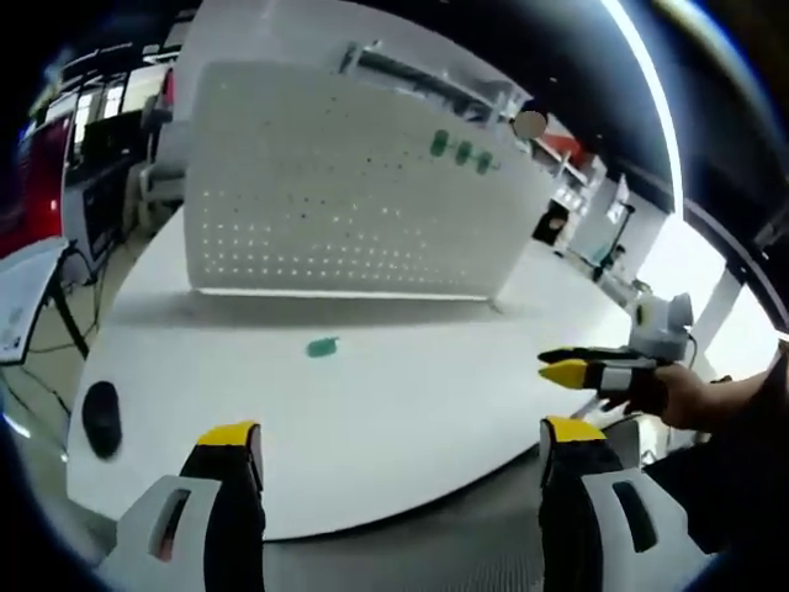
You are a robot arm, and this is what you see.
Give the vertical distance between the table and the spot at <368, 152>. The spot at <368, 152> is 0.268 metres above the table.
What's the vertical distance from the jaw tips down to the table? The fingertips are 0.191 metres off the table.
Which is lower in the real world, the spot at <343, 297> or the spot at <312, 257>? The one that's lower is the spot at <343, 297>.
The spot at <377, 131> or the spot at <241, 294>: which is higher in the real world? The one that's higher is the spot at <377, 131>.
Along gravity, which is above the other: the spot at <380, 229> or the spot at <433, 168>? The one that's higher is the spot at <433, 168>.
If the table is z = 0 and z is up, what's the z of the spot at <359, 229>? Measured up from the table, the spot at <359, 229> is at 0.141 metres.
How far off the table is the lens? The lens's height over the table is 0.300 metres.
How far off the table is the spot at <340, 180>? Measured up from the table, the spot at <340, 180> is at 0.218 metres.
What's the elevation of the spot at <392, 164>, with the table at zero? Relative to the table, the height of the spot at <392, 164> is 0.259 metres.
